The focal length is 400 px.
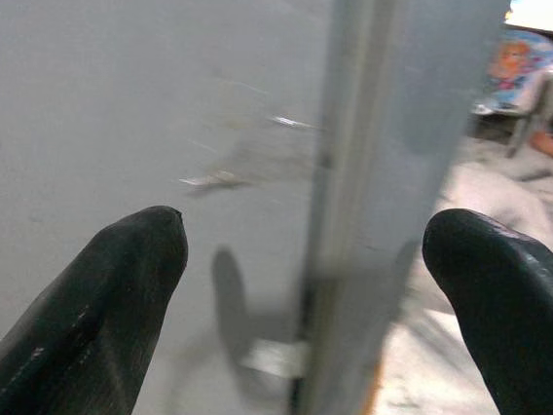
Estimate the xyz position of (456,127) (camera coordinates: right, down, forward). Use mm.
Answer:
(60, -27, 132)

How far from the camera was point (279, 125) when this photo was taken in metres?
0.136

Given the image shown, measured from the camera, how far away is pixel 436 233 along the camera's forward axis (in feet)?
0.315

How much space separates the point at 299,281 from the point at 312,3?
0.118 metres

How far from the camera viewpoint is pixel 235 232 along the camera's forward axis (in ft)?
0.567

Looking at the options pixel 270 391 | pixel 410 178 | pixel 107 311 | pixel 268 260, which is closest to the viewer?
pixel 107 311

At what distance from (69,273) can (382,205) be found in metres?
0.113

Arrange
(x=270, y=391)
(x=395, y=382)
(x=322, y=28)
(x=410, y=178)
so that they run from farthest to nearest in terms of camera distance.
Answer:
1. (x=395, y=382)
2. (x=270, y=391)
3. (x=410, y=178)
4. (x=322, y=28)

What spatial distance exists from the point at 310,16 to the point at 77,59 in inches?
3.29

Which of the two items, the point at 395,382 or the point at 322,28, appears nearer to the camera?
the point at 322,28

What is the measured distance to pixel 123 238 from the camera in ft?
0.251

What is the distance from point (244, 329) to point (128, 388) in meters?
0.152

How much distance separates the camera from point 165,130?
0.148 meters

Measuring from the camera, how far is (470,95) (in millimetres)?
125

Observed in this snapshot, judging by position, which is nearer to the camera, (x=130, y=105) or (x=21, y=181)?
(x=130, y=105)

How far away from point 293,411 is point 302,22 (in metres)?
0.252

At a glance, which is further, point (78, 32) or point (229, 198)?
point (229, 198)

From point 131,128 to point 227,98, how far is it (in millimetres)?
42

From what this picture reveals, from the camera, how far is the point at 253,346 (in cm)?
22.9

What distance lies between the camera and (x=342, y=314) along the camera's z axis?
196mm

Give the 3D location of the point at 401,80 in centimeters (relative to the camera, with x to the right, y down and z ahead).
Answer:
(3.8, -3.9, 12.0)

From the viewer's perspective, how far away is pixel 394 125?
13.0cm

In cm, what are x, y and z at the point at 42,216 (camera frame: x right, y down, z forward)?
(-11.7, 0.5, 19.8)
